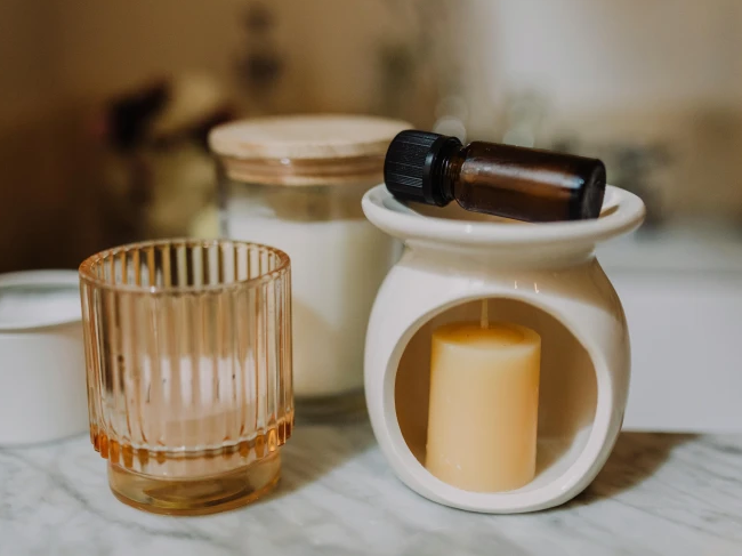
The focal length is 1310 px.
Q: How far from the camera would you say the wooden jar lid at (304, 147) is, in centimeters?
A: about 46.6 centimeters
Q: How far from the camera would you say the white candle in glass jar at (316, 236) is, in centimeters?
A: about 47.8 centimeters
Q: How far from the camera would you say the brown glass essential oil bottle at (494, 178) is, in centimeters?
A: about 41.2 centimeters
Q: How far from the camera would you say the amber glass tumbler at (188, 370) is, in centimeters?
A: about 42.7 centimeters
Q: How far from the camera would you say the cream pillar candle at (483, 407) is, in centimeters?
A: about 42.2 centimeters
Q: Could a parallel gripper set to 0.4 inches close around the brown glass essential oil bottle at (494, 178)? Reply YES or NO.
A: NO
